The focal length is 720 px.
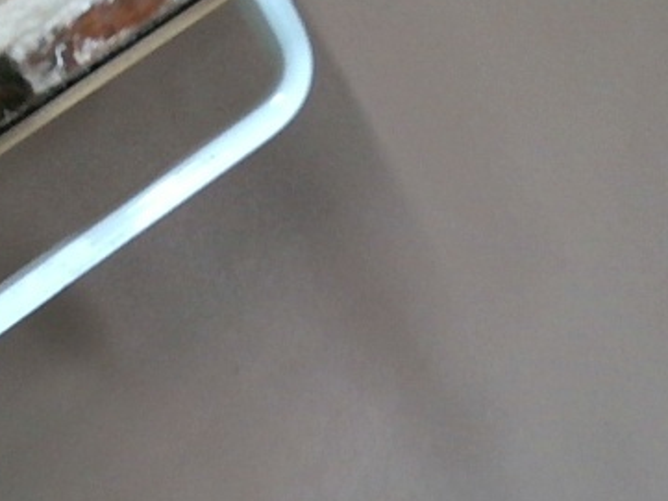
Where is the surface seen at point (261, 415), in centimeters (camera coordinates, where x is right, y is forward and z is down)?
(-3.3, 32.2, 7.5)

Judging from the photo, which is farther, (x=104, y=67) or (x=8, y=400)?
(x=8, y=400)

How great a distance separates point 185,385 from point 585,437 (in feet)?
0.721

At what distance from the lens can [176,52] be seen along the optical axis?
0.973 ft

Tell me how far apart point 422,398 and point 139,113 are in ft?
0.616

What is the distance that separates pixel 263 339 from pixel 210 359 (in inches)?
1.02

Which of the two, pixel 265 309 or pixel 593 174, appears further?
pixel 593 174

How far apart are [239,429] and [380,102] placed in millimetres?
161

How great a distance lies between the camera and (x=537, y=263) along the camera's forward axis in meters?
0.372

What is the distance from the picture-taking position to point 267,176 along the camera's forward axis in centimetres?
31.5

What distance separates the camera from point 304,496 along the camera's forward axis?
1.090ft

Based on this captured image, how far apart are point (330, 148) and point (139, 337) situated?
0.387ft

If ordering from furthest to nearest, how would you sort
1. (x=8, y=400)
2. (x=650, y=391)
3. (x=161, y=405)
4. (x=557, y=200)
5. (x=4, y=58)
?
(x=650, y=391), (x=557, y=200), (x=161, y=405), (x=8, y=400), (x=4, y=58)

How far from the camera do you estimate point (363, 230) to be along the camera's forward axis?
13.17 inches

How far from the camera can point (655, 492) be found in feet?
1.362

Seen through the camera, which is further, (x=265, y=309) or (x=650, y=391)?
(x=650, y=391)

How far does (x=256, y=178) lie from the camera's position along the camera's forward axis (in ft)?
1.028

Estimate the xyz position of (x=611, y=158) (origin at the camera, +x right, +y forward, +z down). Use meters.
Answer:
(0.138, 0.384, -0.046)

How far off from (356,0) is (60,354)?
19.9 centimetres

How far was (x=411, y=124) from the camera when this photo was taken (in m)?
0.340

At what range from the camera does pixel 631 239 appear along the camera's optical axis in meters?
0.394

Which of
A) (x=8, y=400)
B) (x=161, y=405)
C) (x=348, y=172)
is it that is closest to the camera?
(x=8, y=400)

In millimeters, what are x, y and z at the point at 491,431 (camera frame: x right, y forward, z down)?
(79, 370, 92)
